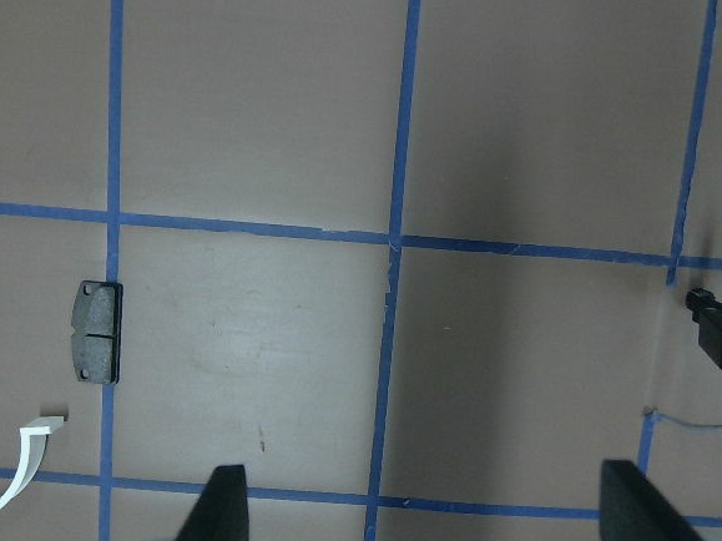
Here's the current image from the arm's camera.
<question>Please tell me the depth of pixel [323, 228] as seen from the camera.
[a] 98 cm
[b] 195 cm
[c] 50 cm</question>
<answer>c</answer>
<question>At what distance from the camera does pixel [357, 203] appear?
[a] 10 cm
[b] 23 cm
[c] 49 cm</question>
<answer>c</answer>
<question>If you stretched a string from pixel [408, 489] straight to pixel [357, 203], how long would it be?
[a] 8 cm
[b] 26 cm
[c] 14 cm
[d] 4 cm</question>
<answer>b</answer>
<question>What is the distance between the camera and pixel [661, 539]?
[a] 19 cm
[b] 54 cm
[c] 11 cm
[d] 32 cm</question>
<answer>c</answer>
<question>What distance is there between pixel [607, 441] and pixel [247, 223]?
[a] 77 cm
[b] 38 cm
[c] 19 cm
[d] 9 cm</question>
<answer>b</answer>
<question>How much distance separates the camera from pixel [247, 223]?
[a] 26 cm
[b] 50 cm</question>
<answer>b</answer>
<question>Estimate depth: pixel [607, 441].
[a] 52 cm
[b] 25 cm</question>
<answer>a</answer>
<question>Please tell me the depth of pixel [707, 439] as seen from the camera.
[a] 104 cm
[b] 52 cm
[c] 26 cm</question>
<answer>b</answer>
